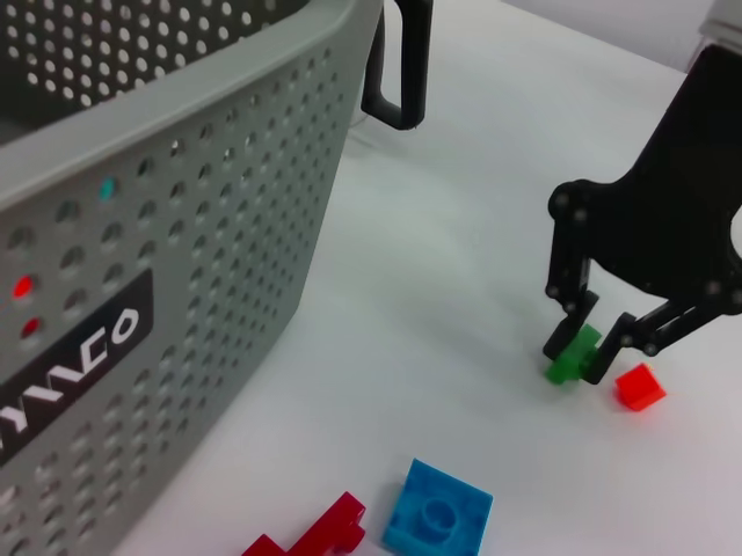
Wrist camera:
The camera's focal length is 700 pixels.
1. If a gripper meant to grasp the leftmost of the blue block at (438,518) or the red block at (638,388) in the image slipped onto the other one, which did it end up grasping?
The red block.
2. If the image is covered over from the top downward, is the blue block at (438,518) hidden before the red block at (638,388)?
No.
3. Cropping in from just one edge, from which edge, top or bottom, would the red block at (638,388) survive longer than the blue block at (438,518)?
Bottom.
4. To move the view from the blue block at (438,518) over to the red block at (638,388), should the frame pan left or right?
Right.
